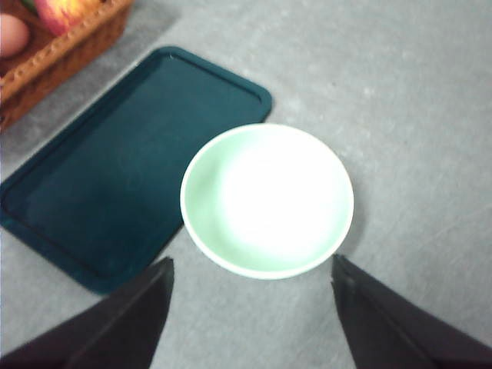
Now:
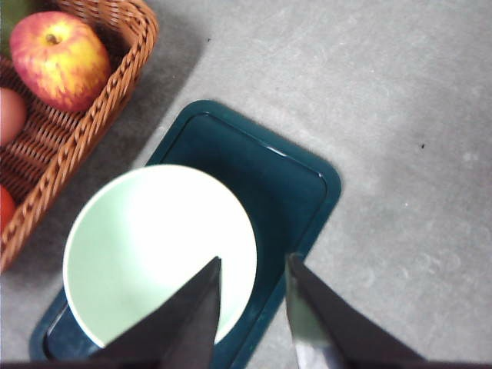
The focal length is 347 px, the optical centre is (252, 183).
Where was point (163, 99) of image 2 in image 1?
[139, 46]
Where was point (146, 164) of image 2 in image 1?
[117, 84]
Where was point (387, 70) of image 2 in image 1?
[309, 40]
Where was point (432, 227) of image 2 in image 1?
[341, 132]
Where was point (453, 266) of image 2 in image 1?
[358, 158]
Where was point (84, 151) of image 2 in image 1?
[72, 44]
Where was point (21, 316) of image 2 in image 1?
out of view
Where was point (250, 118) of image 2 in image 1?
[206, 60]
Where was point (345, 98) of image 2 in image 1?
[278, 54]
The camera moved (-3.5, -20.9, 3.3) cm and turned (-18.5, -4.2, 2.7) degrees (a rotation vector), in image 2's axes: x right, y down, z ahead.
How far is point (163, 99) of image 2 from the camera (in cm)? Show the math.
Same point in image 1: (139, 46)
Lens distortion: small
Corrected for the turn = (139, 46) rotated by (18.5, 4.2, -2.7) degrees = (136, -96)
Parallax in y = -96 - 99 = -195 px
Pixels from centre = -96 - 183 = -279 px
Depth = (focal length * move down - pixels from centre * move ahead) / parallax = (347 * (-20.9) - (-279) * 3.3) / (-195) = (-7252.3 - (-920.7)) / (-195) = -6331.6 / (-195) = 32.5 cm
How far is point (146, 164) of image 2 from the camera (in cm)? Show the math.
Same point in image 1: (117, 84)
Lens distortion: small
Corrected for the turn = (117, 84) rotated by (18.5, 4.2, -2.7) degrees = (119, -42)
Parallax in y = -42 - 164 = -206 px
Pixels from centre = -42 - 183 = -225 px
Depth = (focal length * move down - pixels from centre * move ahead) / parallax = (347 * (-20.9) - (-225) * 3.3) / (-206) = (-7252.3 - (-742.5)) / (-206) = -6509.8 / (-206) = 31.6 cm
